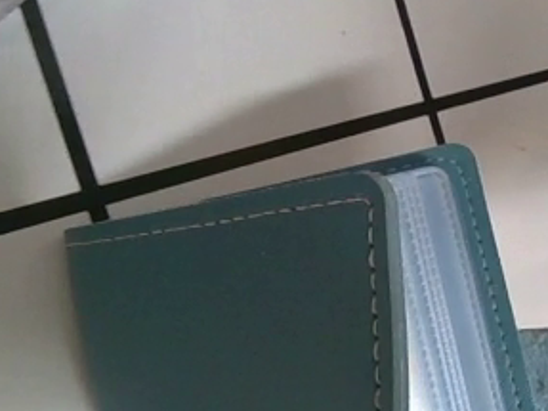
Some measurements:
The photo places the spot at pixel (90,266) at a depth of one hundred forty-three millimetres.
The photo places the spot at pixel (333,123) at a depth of one hundred eighty-nine millimetres.
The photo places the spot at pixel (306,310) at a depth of one hundred two millimetres.
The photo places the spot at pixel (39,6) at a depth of one hundred fifty-four millimetres.
